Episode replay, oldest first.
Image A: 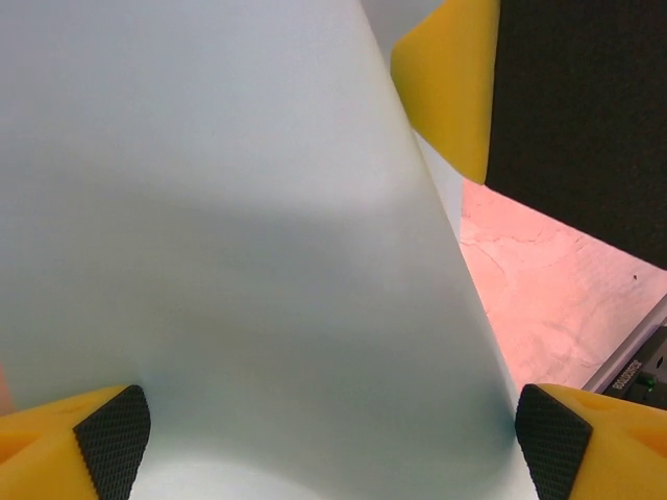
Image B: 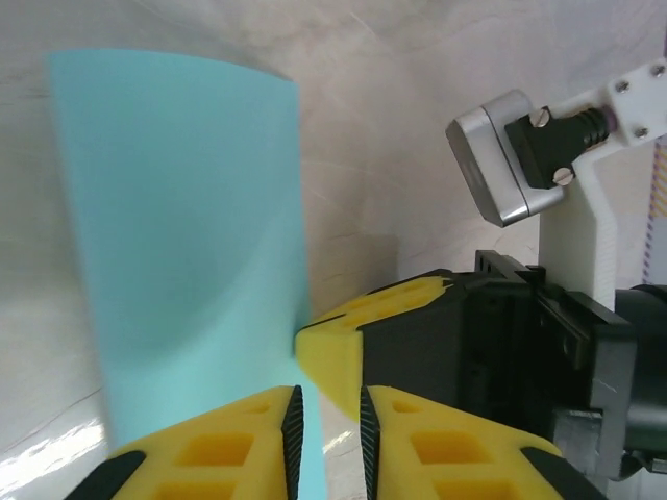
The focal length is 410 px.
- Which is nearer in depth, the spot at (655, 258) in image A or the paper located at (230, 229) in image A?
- the spot at (655, 258) in image A
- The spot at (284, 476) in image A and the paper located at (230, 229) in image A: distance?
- roughly 70 mm
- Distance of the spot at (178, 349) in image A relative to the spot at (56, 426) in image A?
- roughly 29 mm
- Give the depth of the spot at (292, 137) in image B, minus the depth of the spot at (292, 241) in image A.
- 57 mm
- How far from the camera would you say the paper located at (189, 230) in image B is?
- roughly 137 mm
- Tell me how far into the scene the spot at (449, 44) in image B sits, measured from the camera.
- roughly 203 mm
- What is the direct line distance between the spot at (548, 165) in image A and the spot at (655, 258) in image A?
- roughly 21 mm
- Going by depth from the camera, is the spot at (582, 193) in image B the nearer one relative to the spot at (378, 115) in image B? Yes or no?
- yes
